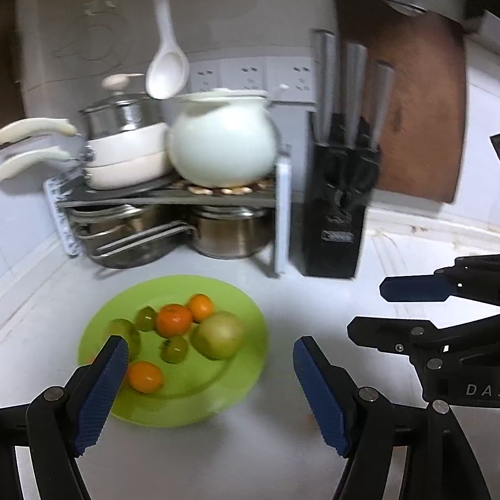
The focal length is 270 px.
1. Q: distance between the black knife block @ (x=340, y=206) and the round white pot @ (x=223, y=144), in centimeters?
17.2cm
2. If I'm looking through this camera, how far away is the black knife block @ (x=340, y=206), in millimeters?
327mm
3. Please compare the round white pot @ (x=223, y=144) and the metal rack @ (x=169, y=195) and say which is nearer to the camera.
the round white pot
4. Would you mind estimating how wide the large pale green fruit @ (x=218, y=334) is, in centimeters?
5.0cm
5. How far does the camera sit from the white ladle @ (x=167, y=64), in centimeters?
34.1cm
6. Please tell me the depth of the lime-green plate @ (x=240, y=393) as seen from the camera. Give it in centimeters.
23.5cm
